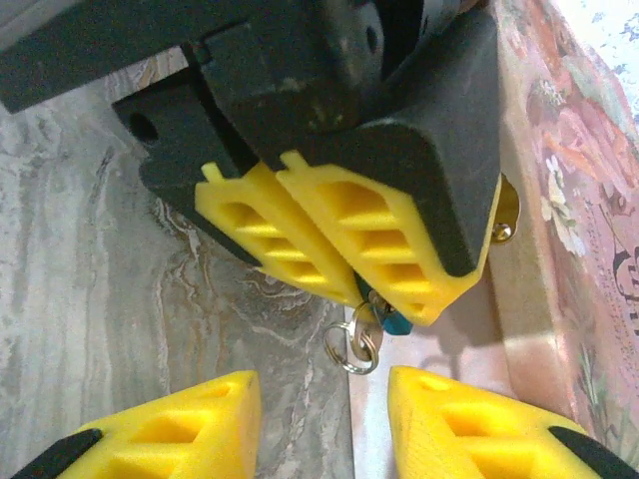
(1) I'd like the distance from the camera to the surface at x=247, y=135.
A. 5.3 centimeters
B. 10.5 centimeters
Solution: A.
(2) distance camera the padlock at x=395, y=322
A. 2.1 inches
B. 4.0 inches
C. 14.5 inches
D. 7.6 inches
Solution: B.
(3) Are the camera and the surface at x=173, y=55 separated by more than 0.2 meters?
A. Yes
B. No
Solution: B.
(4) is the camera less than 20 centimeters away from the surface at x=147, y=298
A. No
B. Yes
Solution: B.
